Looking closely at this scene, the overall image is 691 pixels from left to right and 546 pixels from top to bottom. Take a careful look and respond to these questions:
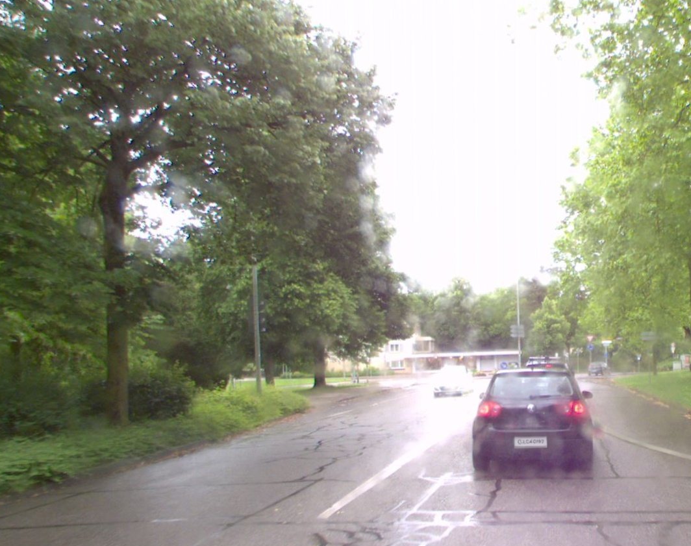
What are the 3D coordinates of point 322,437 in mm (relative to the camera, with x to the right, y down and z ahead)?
(-450, 3761, 14974)

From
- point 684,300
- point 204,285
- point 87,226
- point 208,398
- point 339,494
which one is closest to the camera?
point 339,494

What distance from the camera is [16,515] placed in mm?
8215

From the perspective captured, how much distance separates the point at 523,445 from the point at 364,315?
35.0m

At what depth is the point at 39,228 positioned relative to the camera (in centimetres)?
1208

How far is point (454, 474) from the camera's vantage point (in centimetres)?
833

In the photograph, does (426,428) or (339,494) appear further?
(426,428)

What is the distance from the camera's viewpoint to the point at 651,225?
56.0ft

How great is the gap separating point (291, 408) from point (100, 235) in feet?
28.4

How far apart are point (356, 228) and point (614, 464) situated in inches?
325

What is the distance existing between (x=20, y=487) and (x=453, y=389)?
23624 millimetres

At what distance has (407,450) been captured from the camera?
36.8 feet

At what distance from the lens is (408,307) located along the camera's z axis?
4437cm

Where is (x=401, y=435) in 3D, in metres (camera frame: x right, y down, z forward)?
(1.23, 3.50, 13.73)

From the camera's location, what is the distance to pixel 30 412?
1222 cm

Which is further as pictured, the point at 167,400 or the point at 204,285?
the point at 204,285

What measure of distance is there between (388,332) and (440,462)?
37641 mm

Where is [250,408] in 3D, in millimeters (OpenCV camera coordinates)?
(-2612, 4026, 19971)

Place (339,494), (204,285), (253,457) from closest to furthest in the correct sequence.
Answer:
(339,494), (253,457), (204,285)

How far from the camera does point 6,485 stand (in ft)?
32.2

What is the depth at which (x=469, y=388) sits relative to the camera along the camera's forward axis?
102 ft

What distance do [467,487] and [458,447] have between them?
3885 millimetres

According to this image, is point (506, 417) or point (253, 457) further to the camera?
point (253, 457)
